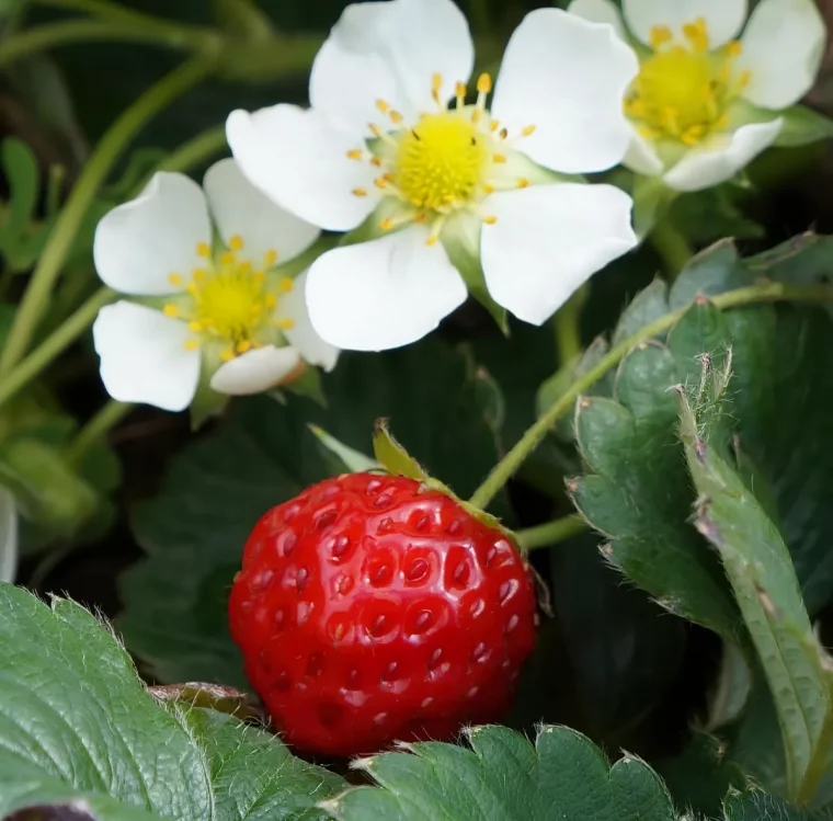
3.4 centimeters wide hole, the ripe red strawberry @ [380, 616] pass or not
True or false? Answer: True
How wide does the white flower @ [203, 291] measure? Answer: Approx. 2.0 centimeters
Of the two, the yellow flower center @ [442, 160] and the strawberry leaf @ [508, 782], which is closest to the camera? Answer: The strawberry leaf
Let's figure out how wide the white petal with yellow center @ [567, 90] is. Answer: Approx. 1.2 centimeters
